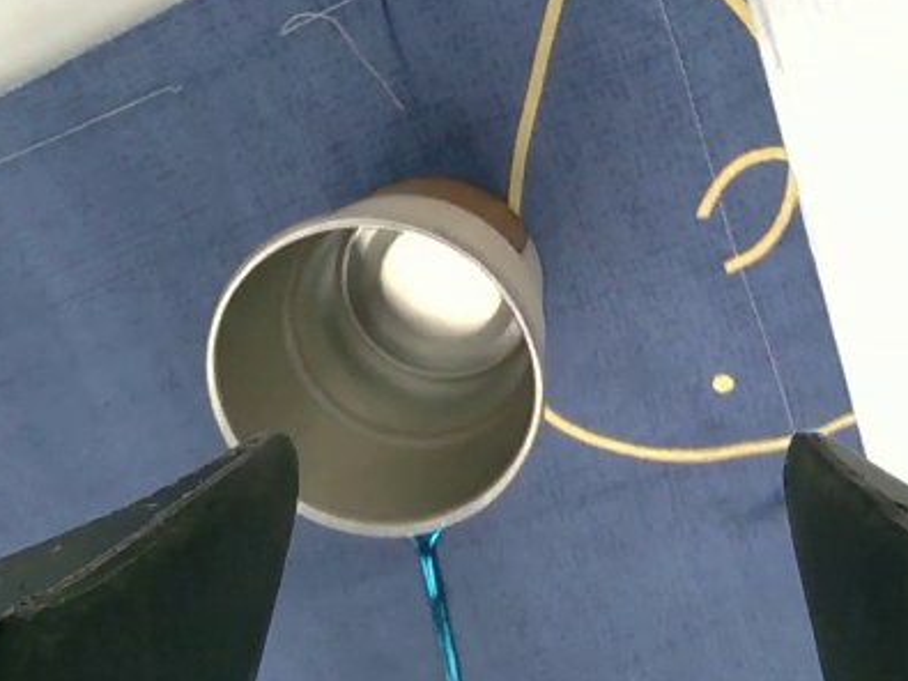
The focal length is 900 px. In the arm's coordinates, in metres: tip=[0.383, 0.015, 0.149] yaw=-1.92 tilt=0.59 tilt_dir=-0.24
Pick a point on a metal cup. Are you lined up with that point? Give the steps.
Metal cup: pixel (380, 334)
Spot straight below the gripper: (574, 271)
Error right in the image: about -0.061 m
Error up in the image: about -0.022 m
Image right, in the arm's axes = (cos(yaw), sin(yaw)) = (cos(-1.92), sin(-1.92)) = (-0.342, -0.940)
Image up, in the arm's axes = (-sin(yaw), cos(yaw)) = (0.940, -0.342)
Move = error right * image right + error up * image up = -0.061 * (-0.342, -0.940) + (-0.022) * (0.940, -0.342) = (0.000, 0.065) m
Goal = tip + move = (0.383, 0.015) + (0.000, 0.065) = (0.383, 0.080) m
Length of the move = sqrt(0.000^2 + 0.065^2) = 0.065 m
Lined up (within 0.02 m)? 0.065 >= 0.02, so no
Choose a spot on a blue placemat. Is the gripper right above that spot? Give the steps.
Blue placemat: pixel (33, 258)
Spot straight below the gripper: (574, 271)
Error right in the image: about -0.171 m
Error up in the image: about -0.001 m
Image right, in the arm's axes = (cos(yaw), sin(yaw)) = (cos(-1.92), sin(-1.92)) = (-0.342, -0.940)
Image up, in the arm's axes = (-sin(yaw), cos(yaw)) = (0.940, -0.342)
Move = error right * image right + error up * image up = -0.171 * (-0.342, -0.940) + (-0.001) * (0.940, -0.342) = (0.058, 0.161) m
Goal = tip + move = (0.383, 0.015) + (0.058, 0.161) = (0.441, 0.176) m
Length of the move = sqrt(0.058^2 + 0.161^2) = 0.171 m
Lined up (within 0.02 m)? 0.171 >= 0.02, so no
